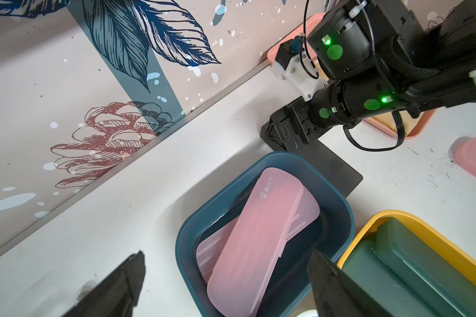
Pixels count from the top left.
**Question:** Is the dark teal plastic tub at 327,234 to the gripper's left or to its right?
Options: left | right
**Answer:** right

**Question:** Straight-line distance, gripper fingertips to the yellow plastic tub at 424,231?
Options: 162 mm | 311 mm
**Answer:** 311 mm

**Question:** How far laterally do the gripper fingers have to travel to be aligned with the pink pencil case at 257,239?
Options: left: 47 mm | right: 47 mm
**Answer:** right: 47 mm

**Question:** how far forward must the claw go to be level with the dark teal plastic tub at 327,234
Options: 151 mm | 225 mm
**Answer:** 151 mm

